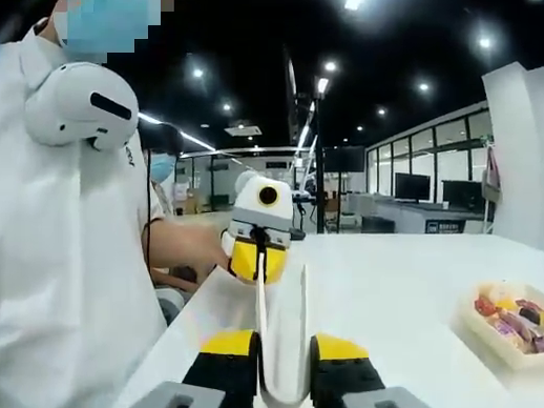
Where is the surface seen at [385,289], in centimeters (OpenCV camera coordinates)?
(18.4, 13.3, 30.1)

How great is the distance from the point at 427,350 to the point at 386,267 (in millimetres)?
263

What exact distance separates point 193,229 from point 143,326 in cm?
20.7

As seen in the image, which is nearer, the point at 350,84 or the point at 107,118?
the point at 107,118

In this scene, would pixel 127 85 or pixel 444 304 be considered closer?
pixel 127 85

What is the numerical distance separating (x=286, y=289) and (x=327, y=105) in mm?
4342

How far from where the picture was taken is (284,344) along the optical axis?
195 millimetres

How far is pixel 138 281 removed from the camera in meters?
0.223

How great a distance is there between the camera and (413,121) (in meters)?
3.842

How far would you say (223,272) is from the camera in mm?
393

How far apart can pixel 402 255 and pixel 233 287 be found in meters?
0.414

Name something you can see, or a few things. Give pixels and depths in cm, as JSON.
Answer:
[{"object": "white worktop", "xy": [394, 298], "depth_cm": 27.0}]

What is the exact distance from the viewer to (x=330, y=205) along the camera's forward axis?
3921 millimetres

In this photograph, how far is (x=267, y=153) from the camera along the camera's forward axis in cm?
526.0

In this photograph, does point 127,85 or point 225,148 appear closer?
point 127,85

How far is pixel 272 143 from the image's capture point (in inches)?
210.72

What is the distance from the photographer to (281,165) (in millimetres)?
5093

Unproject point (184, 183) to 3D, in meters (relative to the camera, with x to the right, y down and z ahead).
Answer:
(-2.380, -0.606, 5.685)
